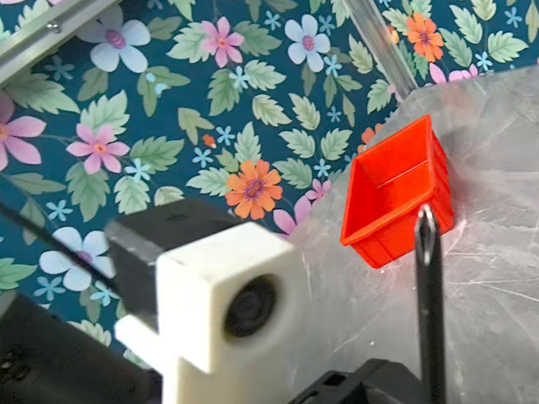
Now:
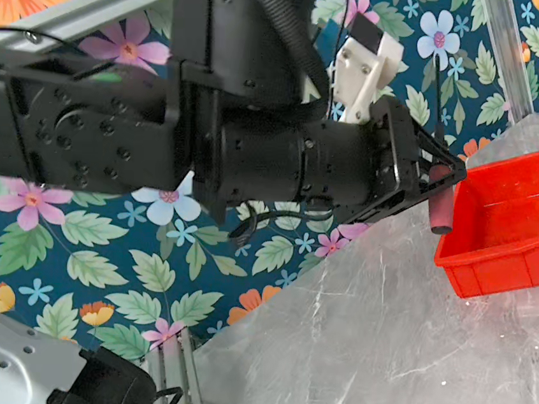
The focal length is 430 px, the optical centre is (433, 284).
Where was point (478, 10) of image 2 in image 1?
[338, 6]
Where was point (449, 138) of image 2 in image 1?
[345, 133]
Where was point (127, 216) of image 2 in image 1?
[45, 292]
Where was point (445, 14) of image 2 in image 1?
[307, 18]
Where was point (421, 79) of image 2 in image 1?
[302, 85]
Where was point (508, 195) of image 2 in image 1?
[400, 169]
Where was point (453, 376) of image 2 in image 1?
[380, 334]
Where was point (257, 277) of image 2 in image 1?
hidden
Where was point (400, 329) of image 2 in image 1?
[330, 311]
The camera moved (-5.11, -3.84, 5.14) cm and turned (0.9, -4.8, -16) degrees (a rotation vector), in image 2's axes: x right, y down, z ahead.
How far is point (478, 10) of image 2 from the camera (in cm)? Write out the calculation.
Match in image 1: (338, 6)
Lens distortion: small, but non-square pixels can throw off triangulation
Depth by eye ≈ 76.3 cm
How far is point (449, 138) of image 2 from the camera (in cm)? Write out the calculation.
Match in image 1: (345, 133)
Lens distortion: small, but non-square pixels can throw off triangulation
Depth by eye ≈ 82.2 cm
